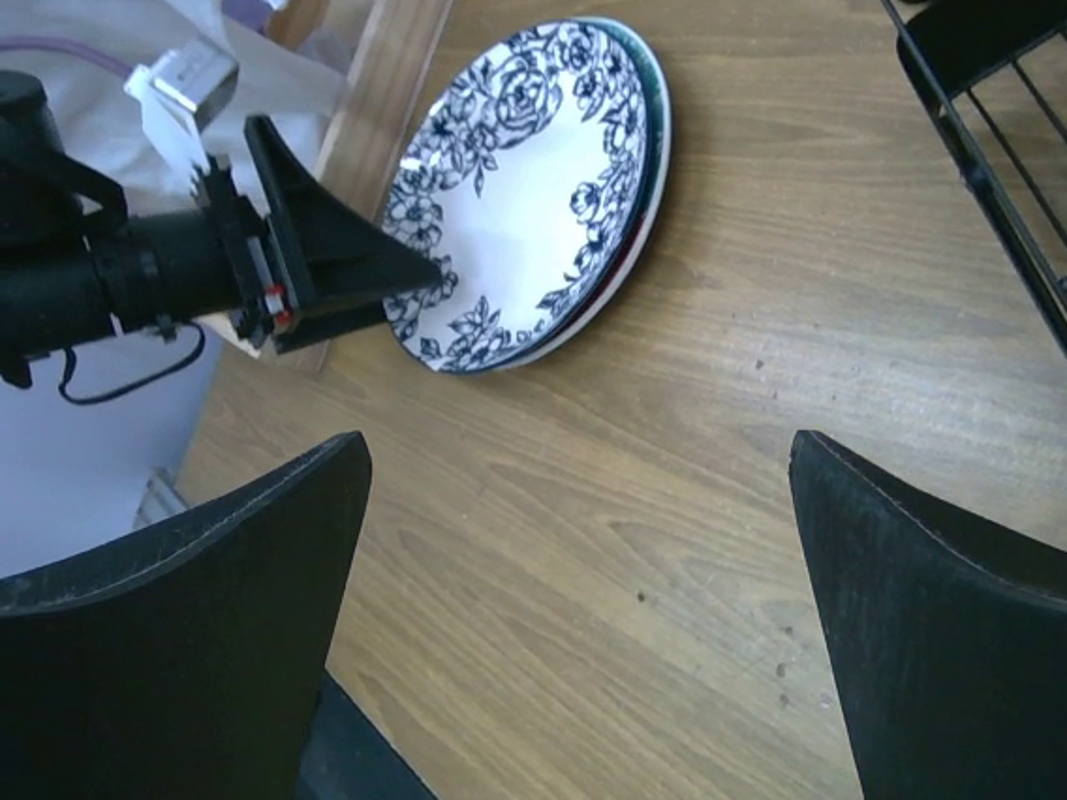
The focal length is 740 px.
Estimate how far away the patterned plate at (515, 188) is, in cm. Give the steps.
True size ≈ 21.2 cm
Opposite edges: (410, 351), (617, 42)
Apparent size = √((617 − 410)² + (351 − 42)²) = 372 px
Distance from the camera = focal length × true size / apparent size = 740 × 21.2 / 372 = 42.2 cm
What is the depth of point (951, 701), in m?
0.080
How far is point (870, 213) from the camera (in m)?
0.320
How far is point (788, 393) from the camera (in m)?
0.326
